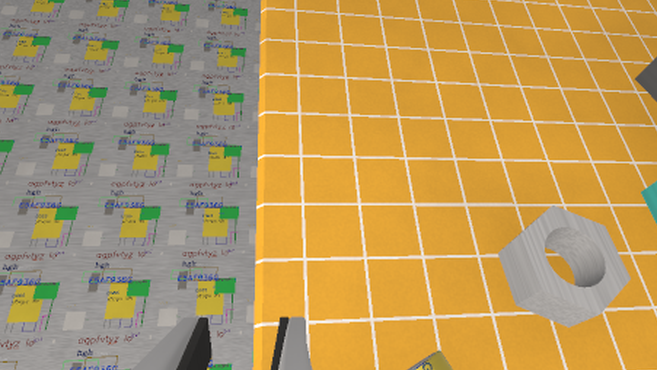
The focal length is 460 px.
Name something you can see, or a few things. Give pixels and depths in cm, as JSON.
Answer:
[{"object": "nut", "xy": [580, 255], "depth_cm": 12.4}]

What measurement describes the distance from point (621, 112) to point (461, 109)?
0.206 ft

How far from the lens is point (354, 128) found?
0.14 m

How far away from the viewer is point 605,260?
0.380 feet

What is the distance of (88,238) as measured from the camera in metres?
0.93

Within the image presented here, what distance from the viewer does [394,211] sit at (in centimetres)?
13.1

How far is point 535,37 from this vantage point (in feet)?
0.59

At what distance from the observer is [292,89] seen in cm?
14.9

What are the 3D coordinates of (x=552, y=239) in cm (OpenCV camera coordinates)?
(6.3, 1.5, 12.6)

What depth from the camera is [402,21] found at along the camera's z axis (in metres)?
0.17

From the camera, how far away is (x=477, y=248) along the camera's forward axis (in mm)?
128

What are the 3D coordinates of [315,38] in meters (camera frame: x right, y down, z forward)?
(-0.004, -0.052, 0.163)
